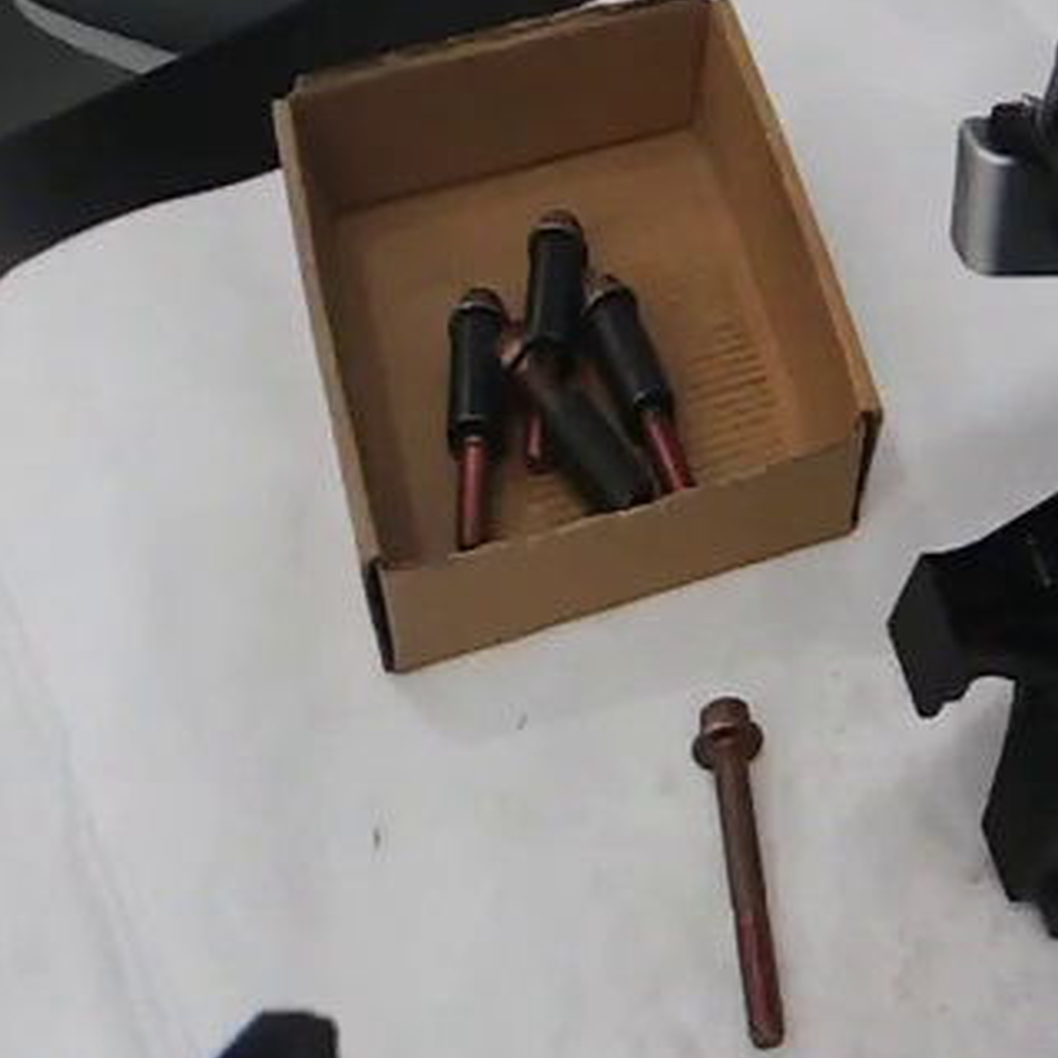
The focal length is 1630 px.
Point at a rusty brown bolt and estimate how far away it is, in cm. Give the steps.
Pixel: (741, 870)
Edges: (722, 698), (749, 1038)
Size in the image = √((749 − 722)² + (1038 − 698)²) = 341 px
True size ≈ 8.0 cm
Depth = focal length × true size / size in the image = 1630 × 8.0 / 341 = 38.2 cm
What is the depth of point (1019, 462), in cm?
43.7
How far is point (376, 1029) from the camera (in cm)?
36.0
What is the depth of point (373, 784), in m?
0.389
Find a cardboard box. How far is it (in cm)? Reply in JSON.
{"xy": [810, 310], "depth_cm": 42.5}
